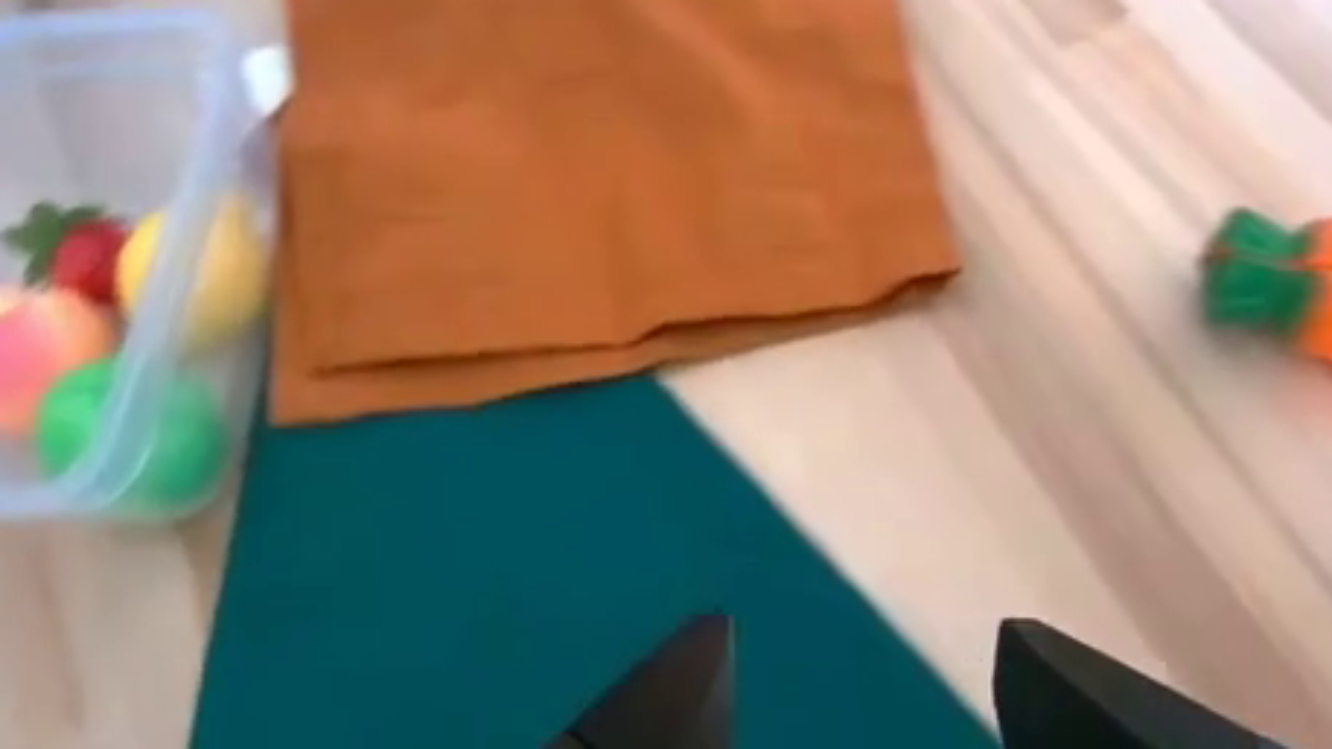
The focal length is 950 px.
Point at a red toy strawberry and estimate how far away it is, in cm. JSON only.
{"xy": [65, 240], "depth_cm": 32.4}
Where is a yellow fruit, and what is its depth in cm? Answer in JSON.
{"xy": [234, 257], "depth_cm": 31.4}
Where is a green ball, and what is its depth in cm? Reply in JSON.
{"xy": [182, 470], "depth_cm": 30.0}
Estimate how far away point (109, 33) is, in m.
0.306
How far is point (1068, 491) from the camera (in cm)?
27.7
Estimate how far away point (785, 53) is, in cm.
33.5
